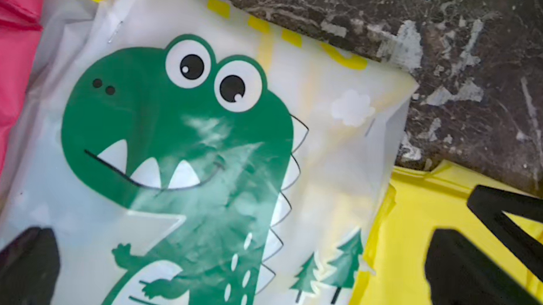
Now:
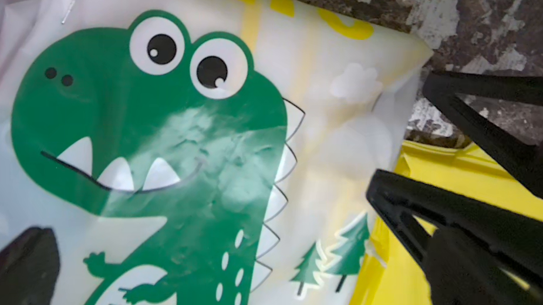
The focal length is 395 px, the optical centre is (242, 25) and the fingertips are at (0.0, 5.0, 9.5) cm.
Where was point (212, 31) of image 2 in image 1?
[234, 54]
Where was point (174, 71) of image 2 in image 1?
[200, 86]
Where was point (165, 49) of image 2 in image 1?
[195, 67]
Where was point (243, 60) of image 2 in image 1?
[258, 80]
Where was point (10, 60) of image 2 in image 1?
[65, 71]
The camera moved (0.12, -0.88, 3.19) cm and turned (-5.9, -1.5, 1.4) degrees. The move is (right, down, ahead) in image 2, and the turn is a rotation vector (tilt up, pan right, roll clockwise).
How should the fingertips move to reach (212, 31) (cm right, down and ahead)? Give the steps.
In image 1: (234, 54)
Lens distortion: small, but non-square pixels can throw off triangulation
Depth ≈ 16.3 cm
Right of the camera = (x - centre x) × depth / focal length = (212 - 242) × 16.3 / 395 = -1.2 cm
Down from the camera = (y - centre y) × depth / focal length = (31 - 25) × 16.3 / 395 = 0.2 cm
From the fingertips = (right, down, depth) - fingertips = (-1.2, 0.2, 16.3) - (0.0, 5.0, 9.5) = (-1.2, -4.8, 6.8) cm
Between the fingers? no
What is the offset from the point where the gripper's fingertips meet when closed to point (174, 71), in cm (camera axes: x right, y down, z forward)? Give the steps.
In image 1: (200, 86)
Lens distortion: small, but non-square pixels can throw off triangulation
Depth ≈ 16.1 cm
Right of the camera = (x - centre x) × depth / focal length = (174 - 242) × 16.1 / 395 = -2.8 cm
Down from the camera = (y - centre y) × depth / focal length = (71 - 25) × 16.1 / 395 = 1.9 cm
From the fingertips = (right, down, depth) - fingertips = (-2.8, 1.9, 16.1) - (0.0, 5.0, 9.5) = (-2.8, -3.1, 6.6) cm
Between the fingers? no
